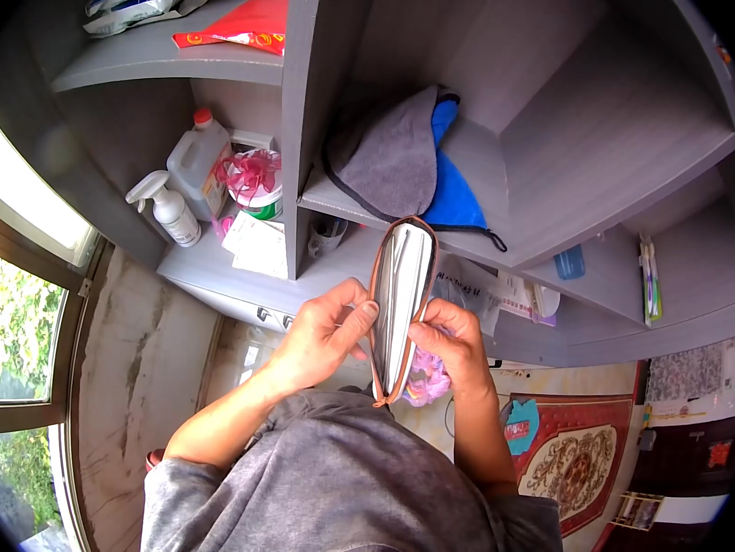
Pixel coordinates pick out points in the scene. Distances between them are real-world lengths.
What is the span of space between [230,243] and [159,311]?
31.8 centimetres

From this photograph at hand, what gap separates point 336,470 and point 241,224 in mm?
510

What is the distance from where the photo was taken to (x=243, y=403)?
0.232 meters

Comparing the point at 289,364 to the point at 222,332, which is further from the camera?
the point at 222,332

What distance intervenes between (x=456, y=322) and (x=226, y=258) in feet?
1.577

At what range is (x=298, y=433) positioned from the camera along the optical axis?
0.260 m

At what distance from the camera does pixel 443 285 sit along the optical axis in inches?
24.39

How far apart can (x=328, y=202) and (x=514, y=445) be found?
120.9cm

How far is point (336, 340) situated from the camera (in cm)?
24.0

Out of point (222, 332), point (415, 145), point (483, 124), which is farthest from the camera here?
point (222, 332)

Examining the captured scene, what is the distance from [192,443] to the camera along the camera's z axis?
22.9 centimetres

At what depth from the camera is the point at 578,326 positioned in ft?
2.395

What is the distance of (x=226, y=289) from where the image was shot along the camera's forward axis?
55.0 centimetres

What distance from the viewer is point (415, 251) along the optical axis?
0.964 ft

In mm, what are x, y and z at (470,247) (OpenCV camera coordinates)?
(123, -34, 321)

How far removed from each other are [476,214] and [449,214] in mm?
35

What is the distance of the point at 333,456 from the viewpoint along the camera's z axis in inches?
9.36

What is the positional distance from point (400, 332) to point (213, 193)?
0.462m

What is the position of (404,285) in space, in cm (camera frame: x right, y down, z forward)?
(3.9, 1.0, 29.5)

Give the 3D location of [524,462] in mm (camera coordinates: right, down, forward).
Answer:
(979, 1146, 1254)

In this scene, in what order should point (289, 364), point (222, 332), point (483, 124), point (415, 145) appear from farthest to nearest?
point (222, 332) > point (483, 124) > point (415, 145) > point (289, 364)

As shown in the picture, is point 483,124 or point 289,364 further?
point 483,124
